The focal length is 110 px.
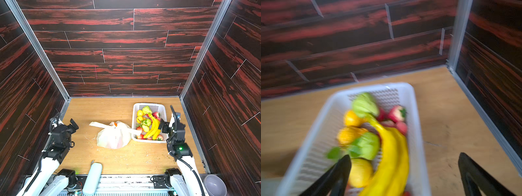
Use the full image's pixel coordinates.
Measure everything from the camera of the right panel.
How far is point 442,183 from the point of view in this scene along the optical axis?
0.244 meters

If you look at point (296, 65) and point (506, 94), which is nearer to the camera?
point (506, 94)

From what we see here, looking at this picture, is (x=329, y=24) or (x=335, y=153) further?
(x=329, y=24)

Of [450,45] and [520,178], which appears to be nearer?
[520,178]

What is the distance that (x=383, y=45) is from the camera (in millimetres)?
478

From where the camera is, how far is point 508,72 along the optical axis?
255 millimetres

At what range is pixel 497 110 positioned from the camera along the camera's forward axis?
0.313 m

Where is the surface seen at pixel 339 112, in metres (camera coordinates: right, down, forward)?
(-0.162, 0.043, 0.368)

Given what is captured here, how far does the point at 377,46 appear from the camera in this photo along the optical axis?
480mm

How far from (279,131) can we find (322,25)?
1.327 ft

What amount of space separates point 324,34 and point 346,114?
30.9cm

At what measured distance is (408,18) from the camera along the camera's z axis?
0.412m

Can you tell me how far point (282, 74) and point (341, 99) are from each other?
1.312ft

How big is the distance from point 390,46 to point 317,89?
447 millimetres

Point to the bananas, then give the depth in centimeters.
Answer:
[392,152], 23.9 centimeters

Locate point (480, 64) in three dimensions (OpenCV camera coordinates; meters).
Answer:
(0.318, -0.113, 0.356)

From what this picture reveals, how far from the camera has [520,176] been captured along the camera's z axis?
0.708 ft

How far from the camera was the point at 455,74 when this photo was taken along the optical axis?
1.704ft
